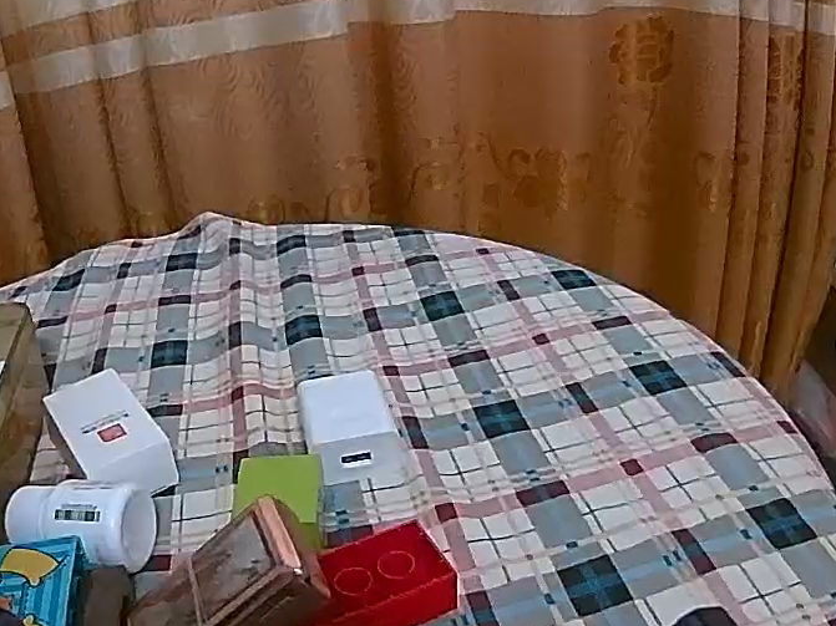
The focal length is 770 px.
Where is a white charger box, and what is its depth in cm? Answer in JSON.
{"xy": [105, 434], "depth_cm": 32.7}
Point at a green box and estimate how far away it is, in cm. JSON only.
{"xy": [264, 468], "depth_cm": 29.0}
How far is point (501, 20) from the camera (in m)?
0.699
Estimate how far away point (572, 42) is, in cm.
70.0
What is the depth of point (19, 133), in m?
0.648
